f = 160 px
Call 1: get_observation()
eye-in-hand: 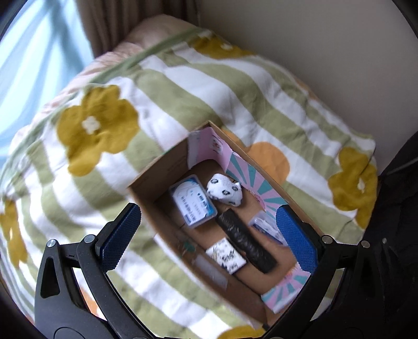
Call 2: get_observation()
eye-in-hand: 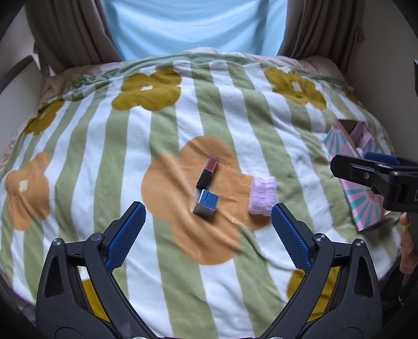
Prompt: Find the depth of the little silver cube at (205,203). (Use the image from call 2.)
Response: 0.288 meters

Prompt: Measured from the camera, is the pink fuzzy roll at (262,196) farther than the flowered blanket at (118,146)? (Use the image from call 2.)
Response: no

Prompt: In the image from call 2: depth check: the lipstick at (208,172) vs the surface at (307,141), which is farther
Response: the surface at (307,141)

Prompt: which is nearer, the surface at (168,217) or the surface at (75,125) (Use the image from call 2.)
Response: the surface at (168,217)

